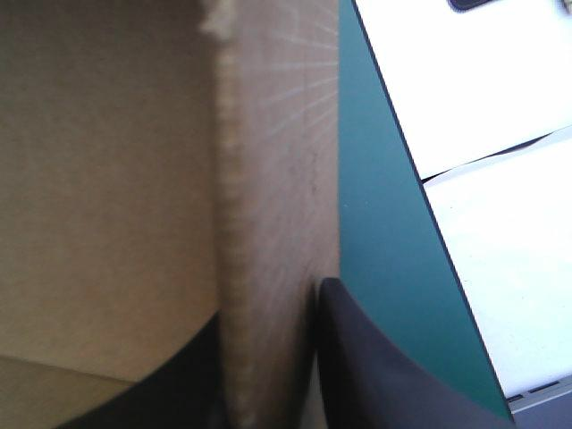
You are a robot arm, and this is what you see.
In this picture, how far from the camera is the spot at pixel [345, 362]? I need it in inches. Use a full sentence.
In camera coordinates, the spot at pixel [345, 362] has a depth of 3.2 inches.
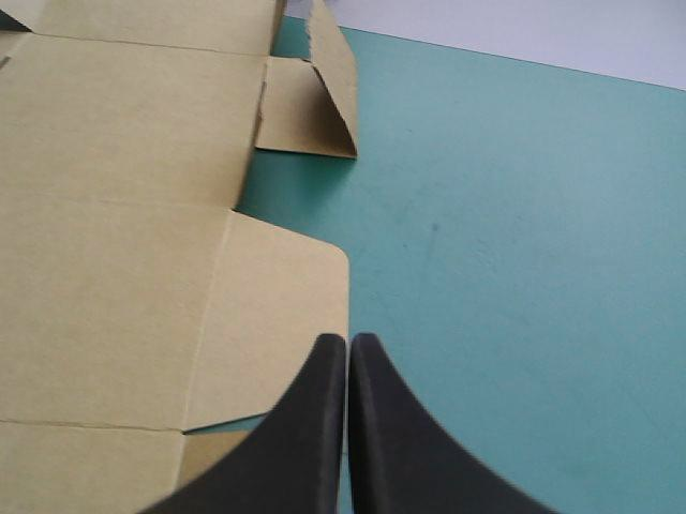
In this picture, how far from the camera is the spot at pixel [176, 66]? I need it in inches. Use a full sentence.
In camera coordinates, the spot at pixel [176, 66] has a depth of 23.8 inches.
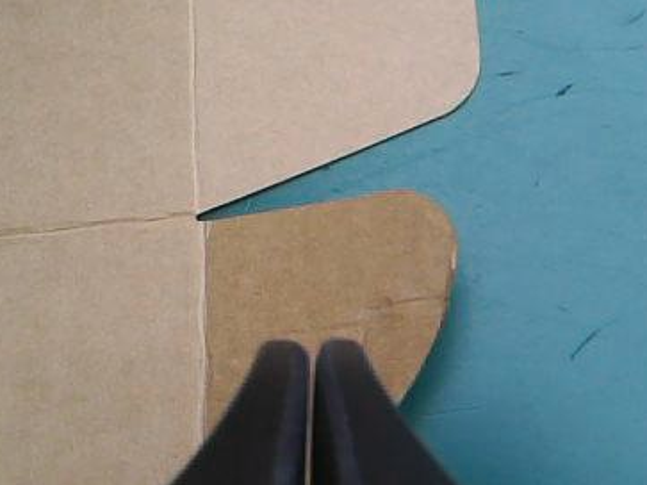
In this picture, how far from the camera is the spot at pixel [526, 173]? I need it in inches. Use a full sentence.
In camera coordinates, the spot at pixel [526, 173] has a depth of 10.9 inches.
